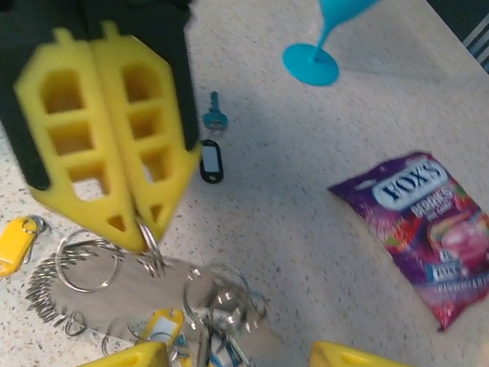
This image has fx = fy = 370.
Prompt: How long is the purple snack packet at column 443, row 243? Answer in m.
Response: Looks like 0.161 meters.

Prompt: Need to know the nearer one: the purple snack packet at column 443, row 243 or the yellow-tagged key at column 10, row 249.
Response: That would be the yellow-tagged key.

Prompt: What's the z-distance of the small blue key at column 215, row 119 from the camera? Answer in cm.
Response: 37.3 centimeters or so.

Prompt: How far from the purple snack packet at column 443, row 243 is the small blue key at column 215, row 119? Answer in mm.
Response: About 249 millimeters apart.

